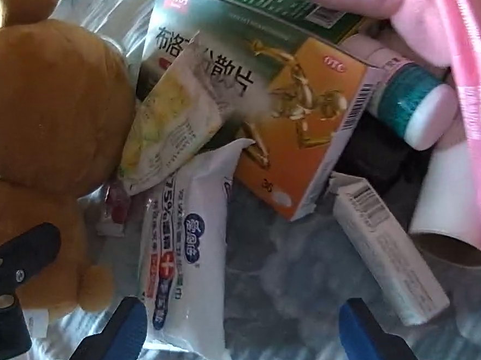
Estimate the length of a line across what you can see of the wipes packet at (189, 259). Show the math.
Real span ≈ 8.9 cm
Edges: (182, 350), (199, 154)
Span in pixels = sqrt((199 - 182)^2 + (350 - 154)^2) = 197 px
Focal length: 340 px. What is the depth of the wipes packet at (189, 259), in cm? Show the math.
Distance from the camera = focal length * real span / span in pixels = 340 * 8.9 / 197 = 15.4 cm
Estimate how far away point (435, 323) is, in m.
0.141
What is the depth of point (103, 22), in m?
0.276
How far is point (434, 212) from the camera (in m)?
0.127
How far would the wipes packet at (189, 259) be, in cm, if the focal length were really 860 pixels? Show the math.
Distance from the camera = focal length * real span / span in pixels = 860 * 8.9 / 197 = 38.9 cm
